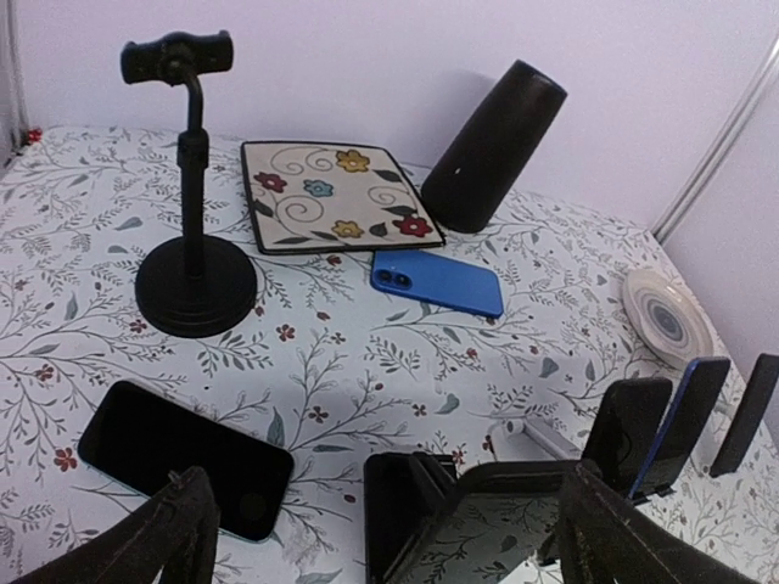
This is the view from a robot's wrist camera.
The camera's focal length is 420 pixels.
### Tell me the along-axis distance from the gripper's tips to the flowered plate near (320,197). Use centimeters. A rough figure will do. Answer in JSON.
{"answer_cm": 41}

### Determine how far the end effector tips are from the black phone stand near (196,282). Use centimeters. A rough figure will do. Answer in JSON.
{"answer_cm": 29}

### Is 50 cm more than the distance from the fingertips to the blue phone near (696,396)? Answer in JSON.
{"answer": true}

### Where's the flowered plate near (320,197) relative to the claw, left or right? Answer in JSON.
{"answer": "left"}

